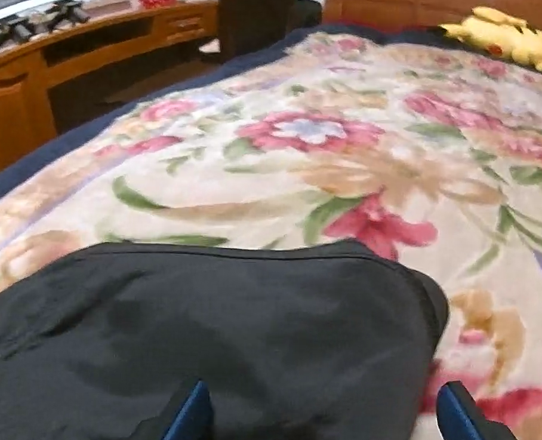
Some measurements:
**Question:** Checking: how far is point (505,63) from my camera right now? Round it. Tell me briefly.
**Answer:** Looks like 1.05 metres.

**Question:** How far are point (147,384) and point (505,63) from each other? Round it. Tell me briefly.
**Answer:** About 1.42 metres apart.

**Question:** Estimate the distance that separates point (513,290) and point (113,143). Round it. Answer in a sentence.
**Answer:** I get 0.59 metres.

